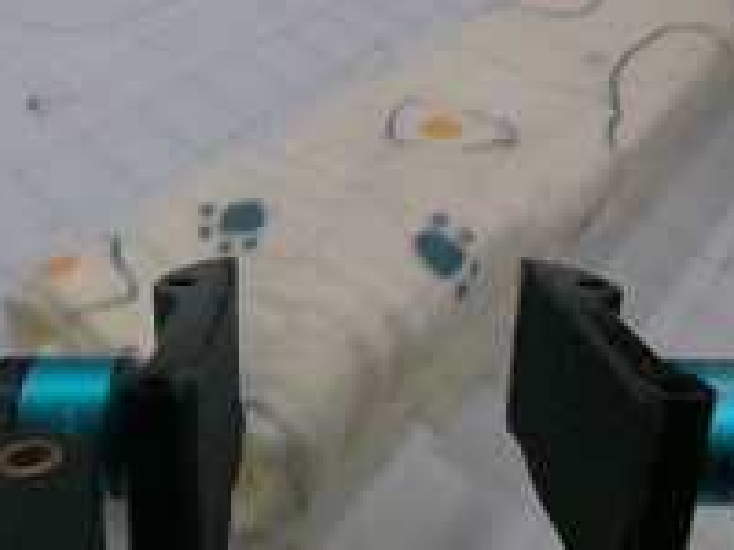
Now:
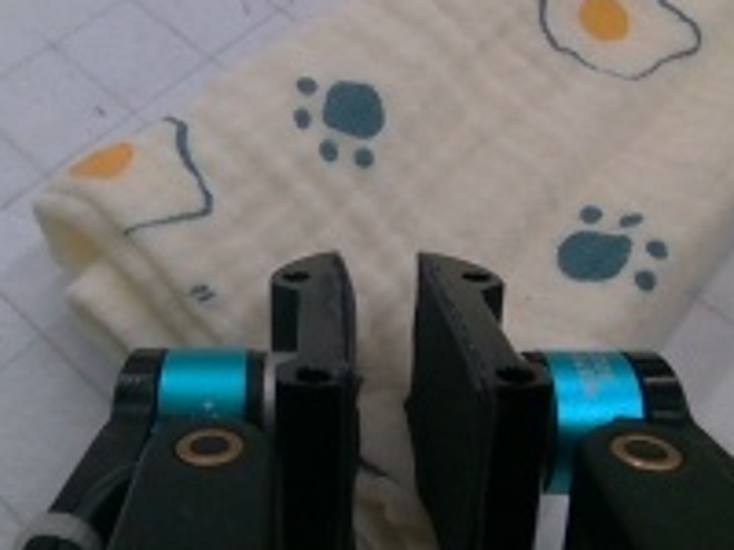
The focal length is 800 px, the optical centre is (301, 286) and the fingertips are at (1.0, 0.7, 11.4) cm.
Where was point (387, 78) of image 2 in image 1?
[270, 200]
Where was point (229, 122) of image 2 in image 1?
[151, 237]
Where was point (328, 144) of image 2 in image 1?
[223, 247]
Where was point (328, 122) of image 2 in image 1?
[223, 233]
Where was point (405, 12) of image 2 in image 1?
[291, 160]
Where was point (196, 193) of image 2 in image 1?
[125, 286]
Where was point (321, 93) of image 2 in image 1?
[218, 213]
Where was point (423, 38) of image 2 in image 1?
[301, 177]
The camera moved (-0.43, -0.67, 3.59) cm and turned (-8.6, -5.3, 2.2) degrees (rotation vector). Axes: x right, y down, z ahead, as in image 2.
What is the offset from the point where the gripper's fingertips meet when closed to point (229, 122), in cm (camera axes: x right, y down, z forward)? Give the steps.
In image 1: (151, 237)
Lens distortion: small
With the camera's turn undone = (151, 237) rotated by (8.6, 5.3, -2.2) degrees = (220, 120)
Shift in x = 220 - 229 = -9 px, too small to triangulate
Depth by eye ≈ 10.3 cm
Right of the camera = (x - centre x) × depth / focal length = (229 - 301) × 10.3 / 800 = -0.9 cm
Down from the camera = (y - centre y) × depth / focal length = (122 - 286) × 10.3 / 800 = -2.1 cm
Offset = (right, down, depth) - fingertips = (-0.9, -2.1, 10.3) - (1.0, 0.7, 11.4) = (-1.9, -2.8, -1.1) cm
Would closing now pinch that exact spot? no
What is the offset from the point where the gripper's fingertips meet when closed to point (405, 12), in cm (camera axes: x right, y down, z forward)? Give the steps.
In image 1: (291, 160)
Lens distortion: small
With the camera's turn undone = (291, 160) rotated by (8.6, 5.3, -2.2) degrees = (359, 31)
Shift in x = 359 - 405 = -46 px
Pixels from centre = 359 - 301 = 58 px
Depth = (focal length × move right - pixels from centre × move ahead) / shift = (800 × (-0.43) - 58 × 3.59) / (-46) = (-344 - 208.22) / (-46) = -552.22 / (-46) = 12.0 cm
Right of the camera = (x - centre x) × depth / focal length = (405 - 301) × 12.0 / 800 = 1.6 cm
Down from the camera = (y - centre y) × depth / focal length = (12 - 286) × 12.0 / 800 = -4.1 cm
Offset = (right, down, depth) - fingertips = (1.6, -4.1, 12.0) - (1.0, 0.7, 11.4) = (0.6, -4.8, 0.6) cm
Would closing now pinch that exact spot? no
